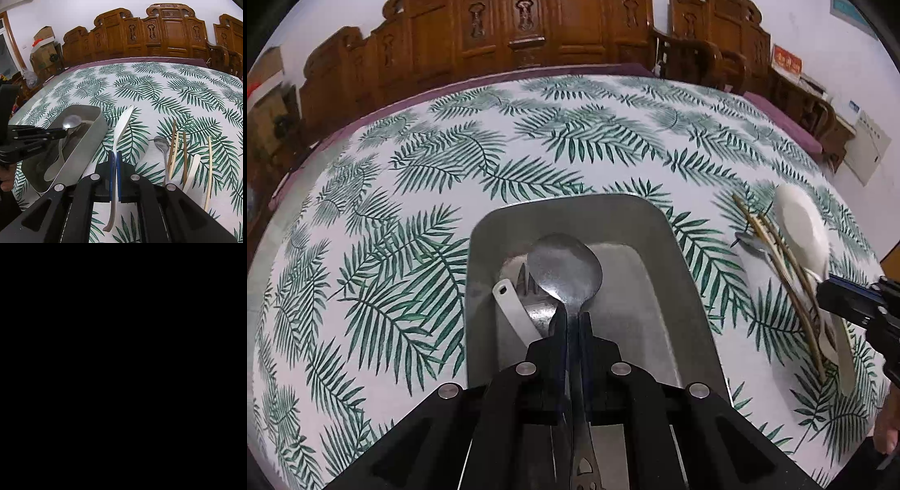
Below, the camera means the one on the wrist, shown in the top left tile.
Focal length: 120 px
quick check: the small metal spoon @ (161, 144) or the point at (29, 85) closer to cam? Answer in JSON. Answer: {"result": "small metal spoon @ (161, 144)"}
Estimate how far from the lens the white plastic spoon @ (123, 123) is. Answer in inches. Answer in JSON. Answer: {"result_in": 5.4}
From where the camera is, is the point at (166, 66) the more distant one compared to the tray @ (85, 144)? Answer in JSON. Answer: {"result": true}
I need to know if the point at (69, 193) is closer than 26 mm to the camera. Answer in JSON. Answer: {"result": false}
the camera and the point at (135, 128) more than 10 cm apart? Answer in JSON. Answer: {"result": true}
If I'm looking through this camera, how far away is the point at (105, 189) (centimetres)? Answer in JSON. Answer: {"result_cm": 6.7}
